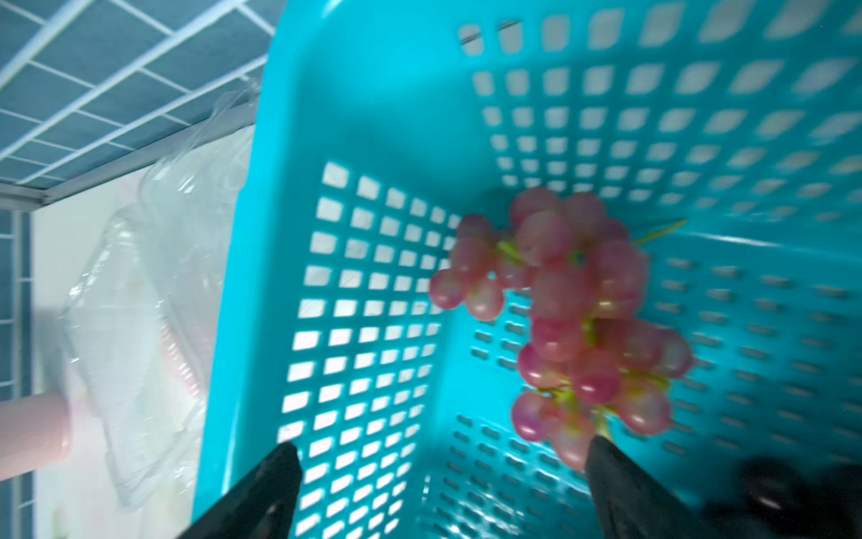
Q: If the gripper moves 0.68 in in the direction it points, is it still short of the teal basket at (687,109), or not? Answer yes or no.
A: yes
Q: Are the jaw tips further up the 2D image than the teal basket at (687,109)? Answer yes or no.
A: No.
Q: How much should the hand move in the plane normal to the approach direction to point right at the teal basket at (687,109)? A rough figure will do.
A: Shift 7 cm to the right and 9 cm up.
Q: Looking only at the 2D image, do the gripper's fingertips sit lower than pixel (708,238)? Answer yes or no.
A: Yes.
